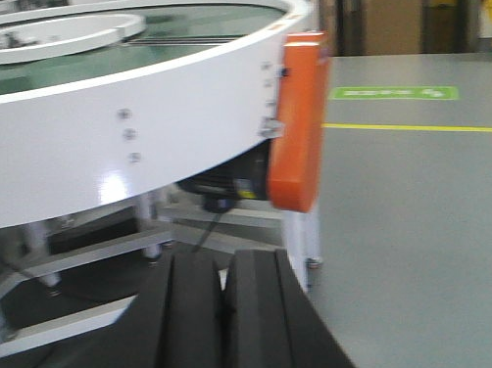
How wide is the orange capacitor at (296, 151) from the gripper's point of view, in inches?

4.3 inches

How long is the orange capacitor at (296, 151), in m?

0.420 metres

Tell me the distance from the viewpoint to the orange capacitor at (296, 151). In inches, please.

43.3 inches

